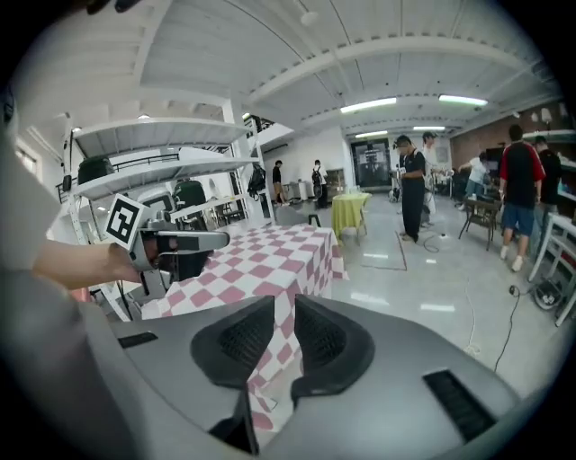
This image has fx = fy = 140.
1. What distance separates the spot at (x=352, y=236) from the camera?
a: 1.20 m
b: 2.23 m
b
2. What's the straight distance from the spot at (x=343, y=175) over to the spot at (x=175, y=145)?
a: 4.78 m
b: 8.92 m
a
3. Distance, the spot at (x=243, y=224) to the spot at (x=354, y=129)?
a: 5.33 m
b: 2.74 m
a
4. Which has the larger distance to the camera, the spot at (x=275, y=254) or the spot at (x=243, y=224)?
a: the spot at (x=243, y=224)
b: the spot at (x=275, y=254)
a
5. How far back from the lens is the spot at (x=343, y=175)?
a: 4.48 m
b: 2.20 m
a
